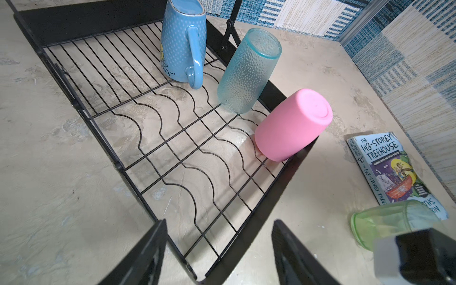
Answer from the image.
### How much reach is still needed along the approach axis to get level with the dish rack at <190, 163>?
145 mm ahead.

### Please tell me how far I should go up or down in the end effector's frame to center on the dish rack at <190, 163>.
The up/down offset of the dish rack at <190, 163> from the tool axis, in the tool frame, is 59 mm down.

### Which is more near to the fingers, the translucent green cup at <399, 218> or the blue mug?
It's the blue mug that's closer.

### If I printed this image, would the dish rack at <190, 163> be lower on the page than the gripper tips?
No.

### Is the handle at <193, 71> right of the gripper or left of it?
The handle? left.

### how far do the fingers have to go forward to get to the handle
About 221 mm.

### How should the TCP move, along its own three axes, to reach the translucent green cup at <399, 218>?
Move the gripper 266 mm right, 117 mm down and 98 mm forward.

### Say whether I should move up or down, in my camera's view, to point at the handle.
Up, in the camera frame.

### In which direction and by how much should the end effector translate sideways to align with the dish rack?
47 mm left, approximately.

